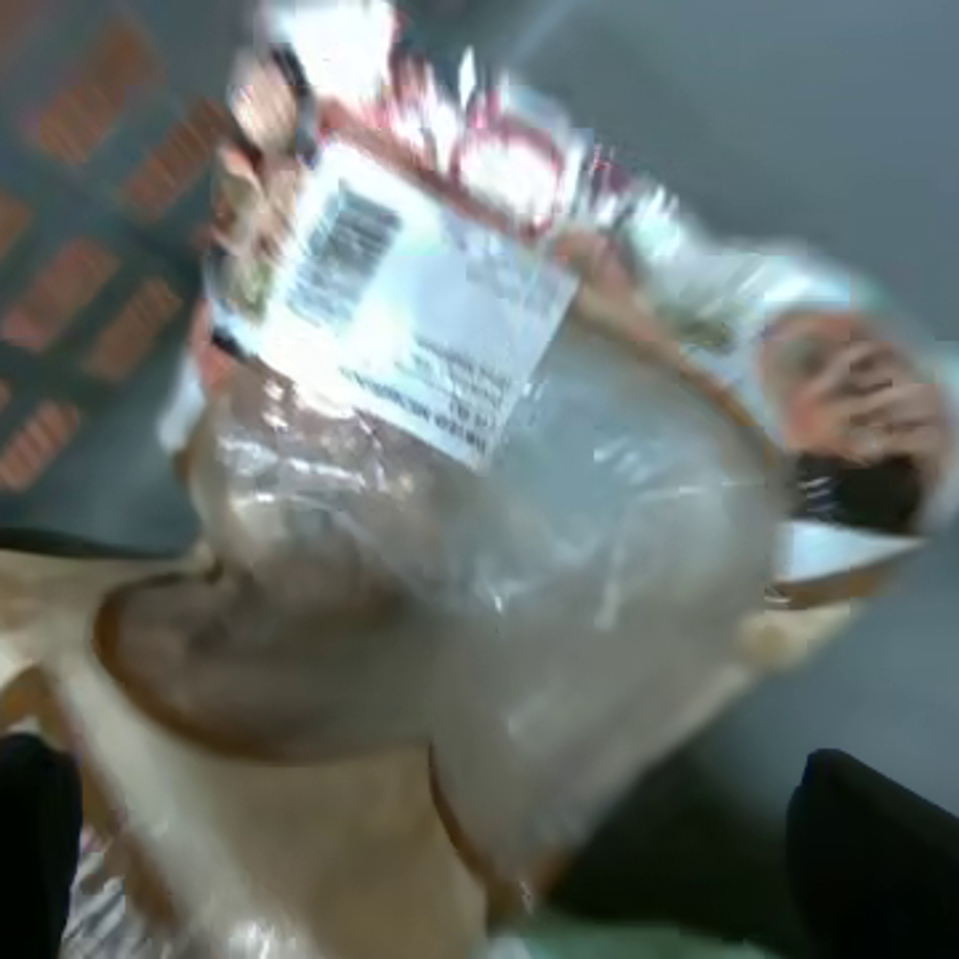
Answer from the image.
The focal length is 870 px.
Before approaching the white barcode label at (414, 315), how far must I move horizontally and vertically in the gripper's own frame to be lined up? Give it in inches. left: 0.1 inches / up: 1.3 inches
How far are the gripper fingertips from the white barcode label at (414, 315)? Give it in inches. 3.1 inches
